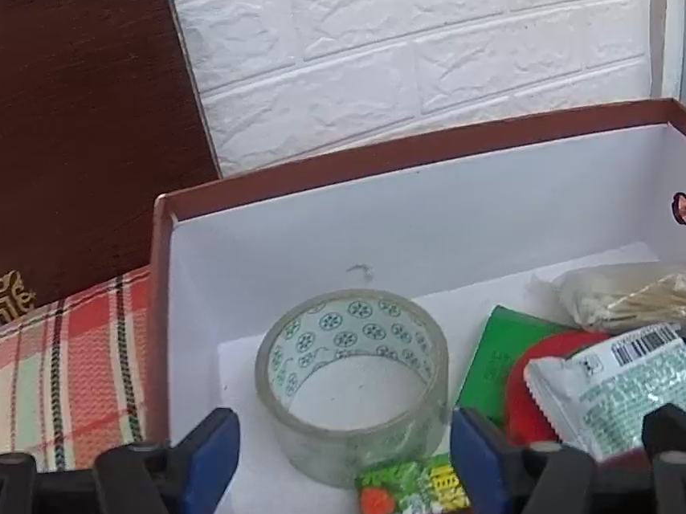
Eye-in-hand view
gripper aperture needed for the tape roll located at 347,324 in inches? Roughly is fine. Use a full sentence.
The tape roll located at 347,324 has a width of 3 inches.

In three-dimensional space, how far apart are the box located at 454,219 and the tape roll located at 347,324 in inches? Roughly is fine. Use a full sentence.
The box located at 454,219 and the tape roll located at 347,324 sit about 3 inches from each other.

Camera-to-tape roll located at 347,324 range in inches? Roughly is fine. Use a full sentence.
The camera sees the tape roll located at 347,324 at a depth of 12 inches.

